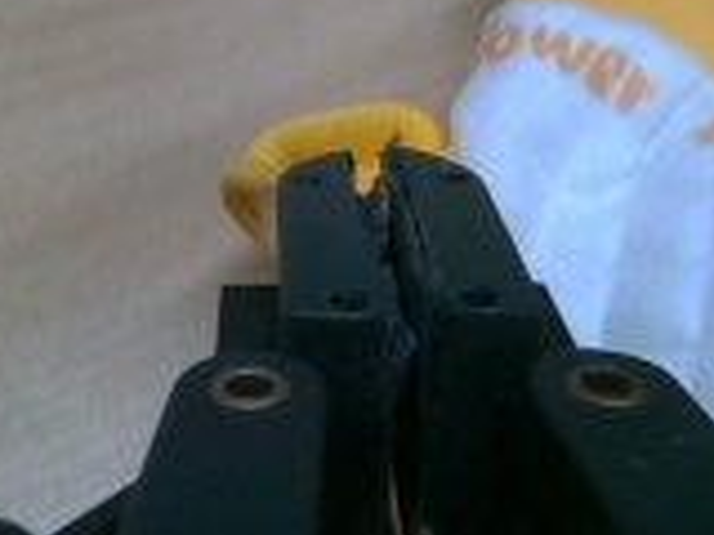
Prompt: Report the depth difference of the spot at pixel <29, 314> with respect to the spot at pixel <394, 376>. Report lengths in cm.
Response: 4.3 cm.

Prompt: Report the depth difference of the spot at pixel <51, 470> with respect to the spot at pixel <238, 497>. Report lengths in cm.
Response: 5.6 cm.

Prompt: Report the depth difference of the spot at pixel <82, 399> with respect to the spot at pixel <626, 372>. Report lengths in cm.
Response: 4.7 cm.

